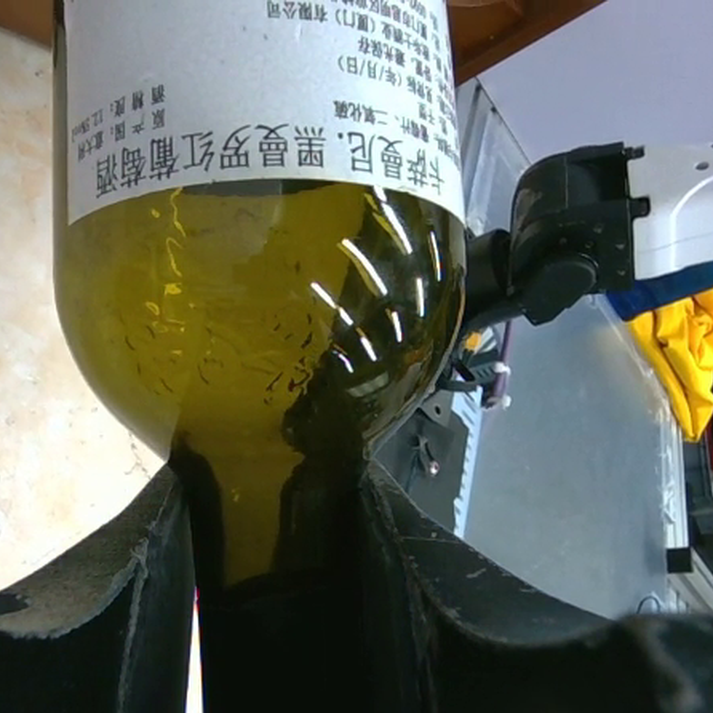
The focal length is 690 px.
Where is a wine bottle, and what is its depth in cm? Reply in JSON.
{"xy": [256, 224], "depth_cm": 9.4}
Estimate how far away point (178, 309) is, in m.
0.098
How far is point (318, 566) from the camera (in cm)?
11.2
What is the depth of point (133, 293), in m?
0.099
